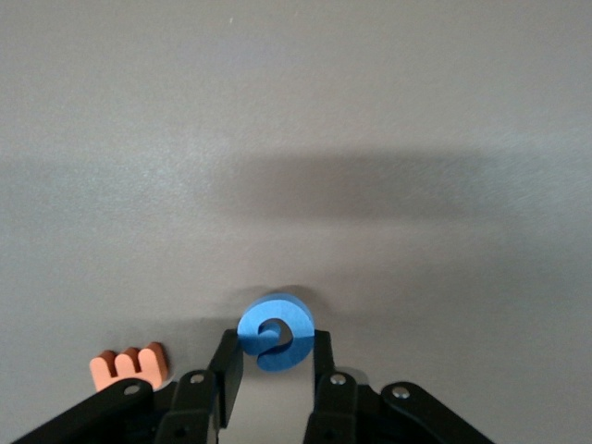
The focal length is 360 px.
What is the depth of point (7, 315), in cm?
16.7
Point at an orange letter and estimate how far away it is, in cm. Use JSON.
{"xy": [130, 367], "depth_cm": 16.4}
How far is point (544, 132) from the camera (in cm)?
15.8
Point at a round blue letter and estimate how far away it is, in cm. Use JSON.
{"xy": [275, 331], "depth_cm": 14.8}
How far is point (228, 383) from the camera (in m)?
0.135
